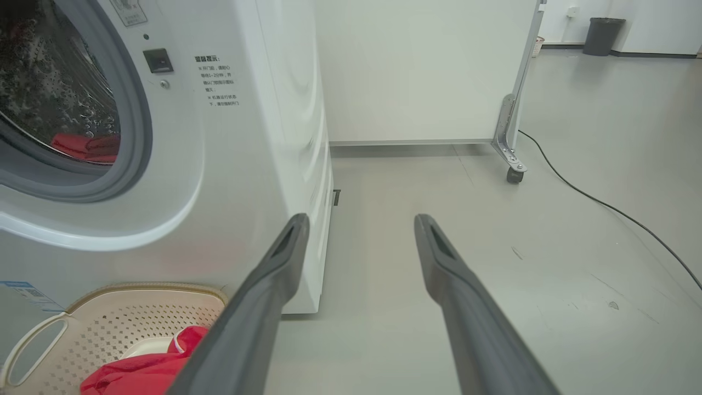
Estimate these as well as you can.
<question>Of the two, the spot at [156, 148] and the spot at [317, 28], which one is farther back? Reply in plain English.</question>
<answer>The spot at [317, 28], it's more distant.</answer>
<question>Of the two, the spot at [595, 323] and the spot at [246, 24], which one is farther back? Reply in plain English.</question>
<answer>The spot at [595, 323], it's more distant.</answer>
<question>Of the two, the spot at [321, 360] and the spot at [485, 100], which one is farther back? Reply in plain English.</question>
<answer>The spot at [485, 100], it's more distant.</answer>
